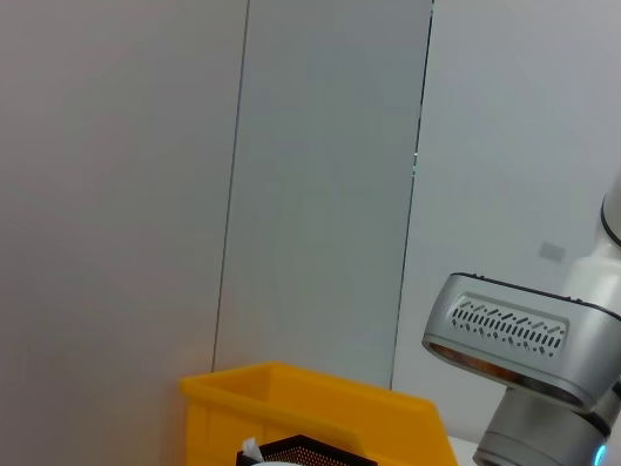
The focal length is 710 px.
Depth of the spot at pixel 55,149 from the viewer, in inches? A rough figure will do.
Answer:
20
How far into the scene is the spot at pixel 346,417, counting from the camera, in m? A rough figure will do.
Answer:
0.68
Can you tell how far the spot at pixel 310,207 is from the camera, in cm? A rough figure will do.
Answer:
80
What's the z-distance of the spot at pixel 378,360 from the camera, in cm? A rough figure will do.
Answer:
99
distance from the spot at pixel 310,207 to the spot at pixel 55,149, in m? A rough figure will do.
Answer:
0.34
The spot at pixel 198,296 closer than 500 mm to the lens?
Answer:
no
